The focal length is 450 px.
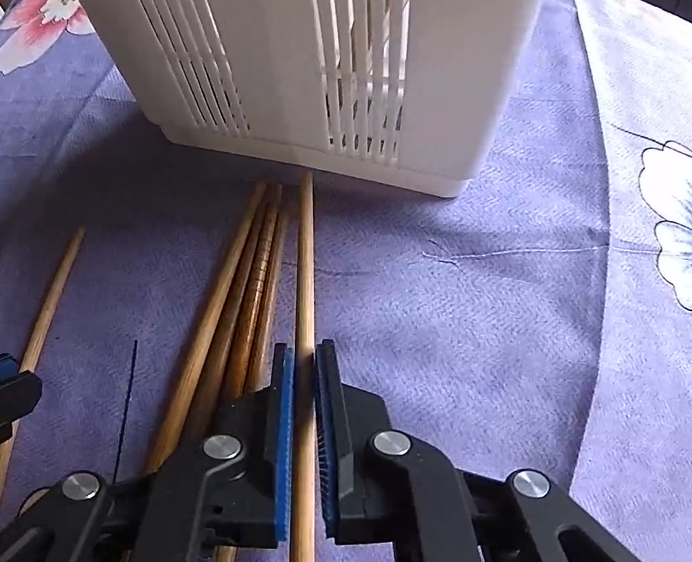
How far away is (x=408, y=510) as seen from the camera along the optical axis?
0.224ft

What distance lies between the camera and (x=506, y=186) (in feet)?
0.56

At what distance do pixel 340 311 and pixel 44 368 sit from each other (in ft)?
0.39

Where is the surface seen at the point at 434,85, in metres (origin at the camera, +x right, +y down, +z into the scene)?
(0.025, -0.052, 0.112)

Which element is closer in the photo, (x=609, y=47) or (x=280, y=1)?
(x=280, y=1)

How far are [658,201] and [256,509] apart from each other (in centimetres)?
19.8

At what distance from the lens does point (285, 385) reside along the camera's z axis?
0.344 ft

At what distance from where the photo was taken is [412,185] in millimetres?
163

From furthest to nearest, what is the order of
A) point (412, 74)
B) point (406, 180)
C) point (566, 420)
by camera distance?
point (406, 180) > point (566, 420) > point (412, 74)

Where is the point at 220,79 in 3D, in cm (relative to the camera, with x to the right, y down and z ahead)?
(-3.9, -6.5, 13.1)

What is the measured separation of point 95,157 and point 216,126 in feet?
0.23

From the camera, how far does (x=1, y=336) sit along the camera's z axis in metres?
0.15

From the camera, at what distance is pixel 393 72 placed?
11.0 cm

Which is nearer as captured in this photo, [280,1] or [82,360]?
[280,1]

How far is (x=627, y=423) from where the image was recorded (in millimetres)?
134

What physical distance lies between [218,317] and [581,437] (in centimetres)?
13.4

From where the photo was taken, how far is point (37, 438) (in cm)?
13.5

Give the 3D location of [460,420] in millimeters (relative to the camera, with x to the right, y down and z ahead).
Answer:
(38, 45, 138)

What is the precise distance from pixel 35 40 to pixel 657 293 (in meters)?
0.39

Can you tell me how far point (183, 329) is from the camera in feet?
0.50

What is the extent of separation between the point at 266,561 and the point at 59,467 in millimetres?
83

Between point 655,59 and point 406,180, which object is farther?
point 655,59

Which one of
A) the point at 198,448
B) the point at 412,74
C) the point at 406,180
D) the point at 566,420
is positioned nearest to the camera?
the point at 198,448
